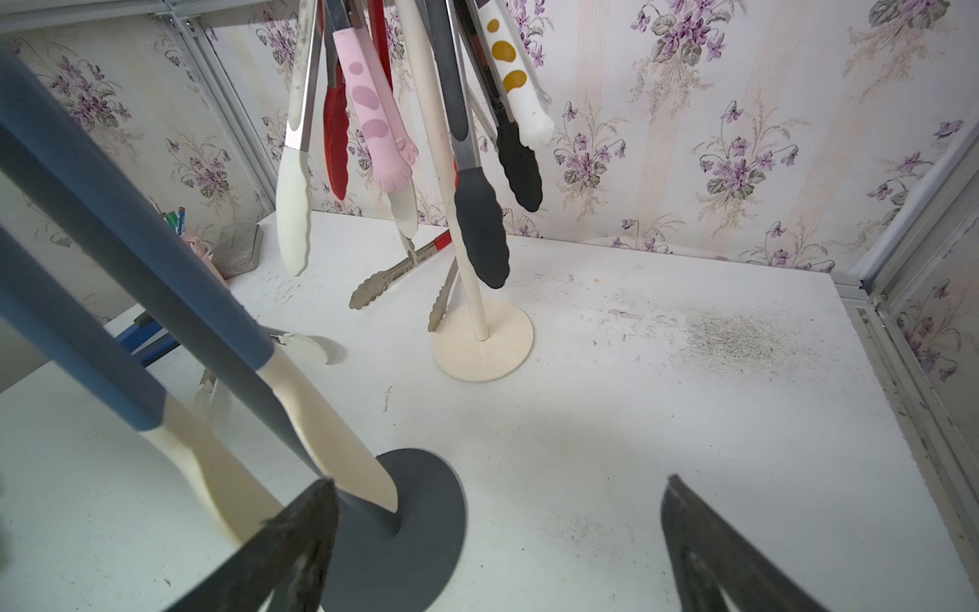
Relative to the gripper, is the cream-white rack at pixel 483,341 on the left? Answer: Yes.
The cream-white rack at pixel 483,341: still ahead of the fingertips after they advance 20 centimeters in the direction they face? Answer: Yes.
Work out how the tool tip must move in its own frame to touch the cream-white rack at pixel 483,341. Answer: Left by 1.6 centimeters; down by 16.1 centimeters; forward by 33.1 centimeters.
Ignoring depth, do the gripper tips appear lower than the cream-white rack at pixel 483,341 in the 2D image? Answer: Yes.
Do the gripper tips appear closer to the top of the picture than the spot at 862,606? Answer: Yes.
